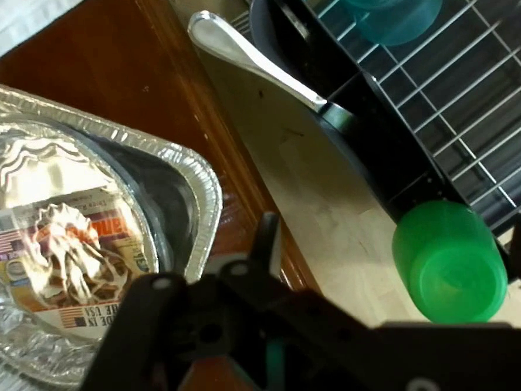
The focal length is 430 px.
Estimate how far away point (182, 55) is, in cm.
37.4
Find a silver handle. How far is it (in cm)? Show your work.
Pixel: (253, 59)
Edges: (190, 19), (321, 106)
Size in the image = √((321 − 190)² + (106 − 19)²) = 157 px
True size ≈ 11.6 cm
Depth = focal length × true size / size in the image = 430 × 11.6 / 157 = 31.8 cm
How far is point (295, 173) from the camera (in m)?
0.520
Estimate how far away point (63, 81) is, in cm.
39.2
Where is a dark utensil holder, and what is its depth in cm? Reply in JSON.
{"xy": [368, 138], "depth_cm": 40.8}
